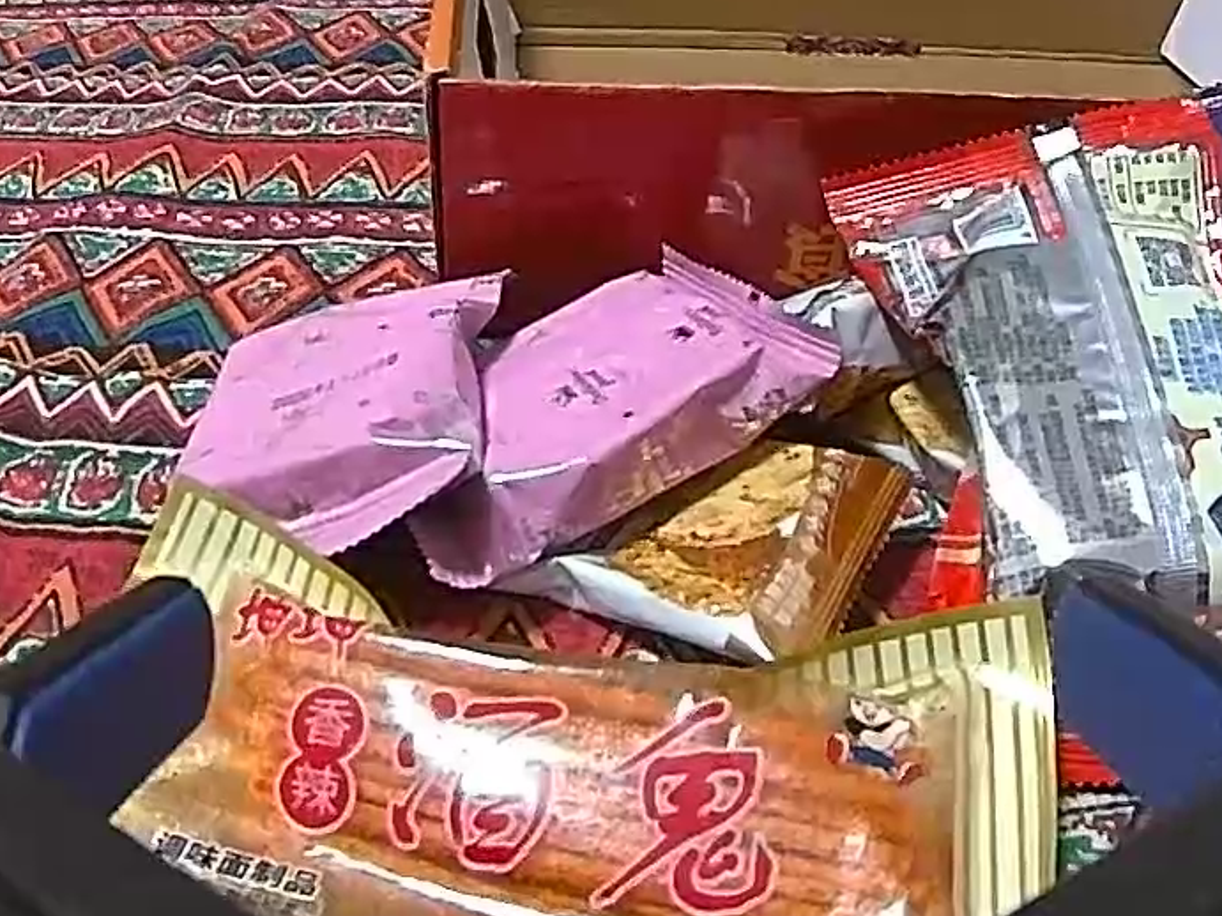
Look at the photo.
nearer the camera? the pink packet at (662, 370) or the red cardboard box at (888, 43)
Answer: The pink packet
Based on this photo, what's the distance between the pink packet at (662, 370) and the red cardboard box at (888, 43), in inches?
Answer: ~12.5 in
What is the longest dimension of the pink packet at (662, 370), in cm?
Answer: ~8.8 cm
